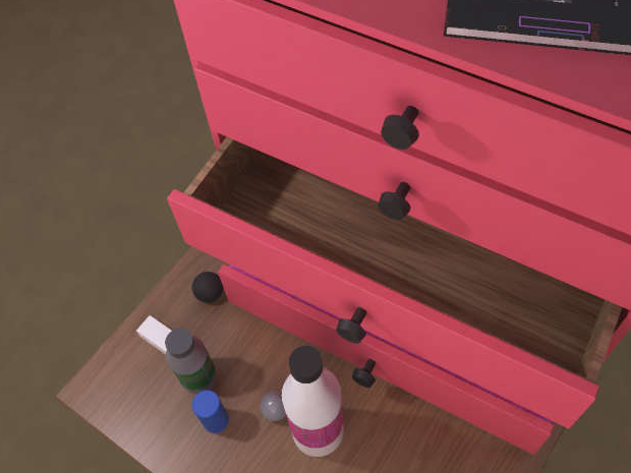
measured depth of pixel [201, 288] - 91.4 cm.
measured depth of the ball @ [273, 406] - 83.7 cm.
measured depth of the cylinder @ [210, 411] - 80.4 cm.
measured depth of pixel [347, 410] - 86.3 cm.
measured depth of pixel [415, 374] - 80.0 cm.
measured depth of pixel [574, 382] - 56.8 cm.
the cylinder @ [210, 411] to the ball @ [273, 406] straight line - 7.5 cm.
